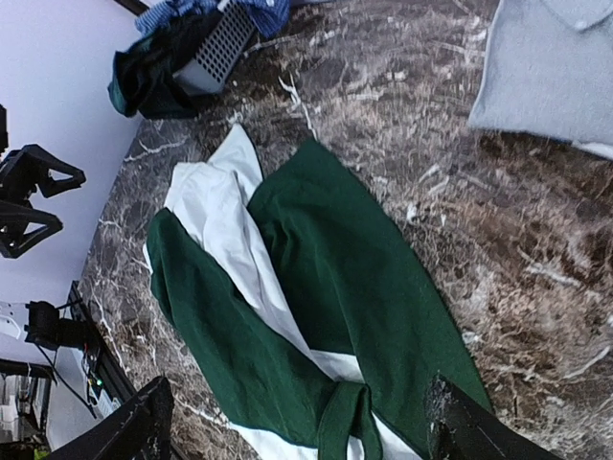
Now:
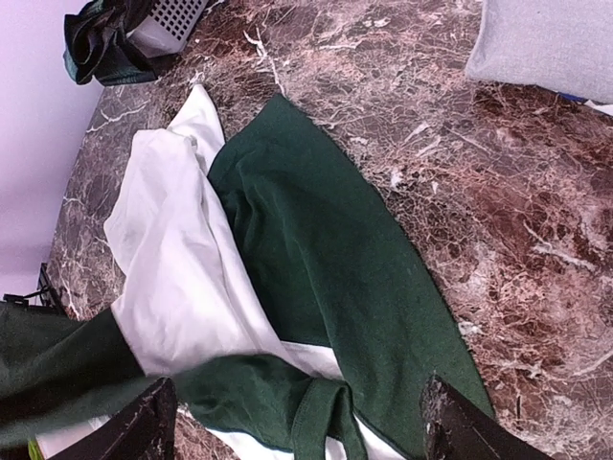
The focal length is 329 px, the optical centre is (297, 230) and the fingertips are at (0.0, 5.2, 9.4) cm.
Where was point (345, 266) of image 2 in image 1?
[367, 286]
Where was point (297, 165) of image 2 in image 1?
[328, 200]
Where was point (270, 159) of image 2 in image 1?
[304, 194]
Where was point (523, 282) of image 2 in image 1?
[517, 297]
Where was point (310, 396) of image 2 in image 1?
[337, 395]
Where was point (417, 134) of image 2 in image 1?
[429, 174]
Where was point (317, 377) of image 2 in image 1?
[341, 380]
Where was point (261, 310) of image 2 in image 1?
[294, 322]
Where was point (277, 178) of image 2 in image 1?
[310, 211]
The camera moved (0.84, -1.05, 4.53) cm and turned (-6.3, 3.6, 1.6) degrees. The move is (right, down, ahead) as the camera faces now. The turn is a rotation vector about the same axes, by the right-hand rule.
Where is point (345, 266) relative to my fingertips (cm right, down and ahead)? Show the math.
Same point in image 1: (367, 286)
Lens distortion: too large to triangulate
Estimated depth ≈ 22.8 cm
Right of the camera = (x - centre x) * depth / focal length = (345 - 297) * 22.8 / 329 = 3.3 cm
Down from the camera = (y - centre y) * depth / focal length = (266 - 230) * 22.8 / 329 = 2.5 cm
Offset = (right, down, depth) - fingertips = (3.3, 2.5, 22.8) - (0.0, 5.2, 9.4) = (3.3, -2.7, 13.4) cm
Between the fingers? no
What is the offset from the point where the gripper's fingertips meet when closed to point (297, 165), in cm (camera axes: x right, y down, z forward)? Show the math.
Same point in image 1: (328, 200)
Lens distortion: small
Corrected for the turn = (328, 200) rotated by (6.3, -3.6, -1.6) degrees = (306, 163)
Disparity in x = 306 - 297 = 9 px, too small to triangulate
Estimated depth ≈ 28.2 cm
Right of the camera = (x - centre x) * depth / focal length = (297 - 297) * 28.2 / 329 = 0.0 cm
Down from the camera = (y - centre y) * depth / focal length = (165 - 230) * 28.2 / 329 = -5.6 cm
Offset = (right, down, depth) - fingertips = (0.0, -5.6, 28.2) - (0.0, 5.2, 9.4) = (0.0, -10.8, 18.8) cm
Between the fingers? no
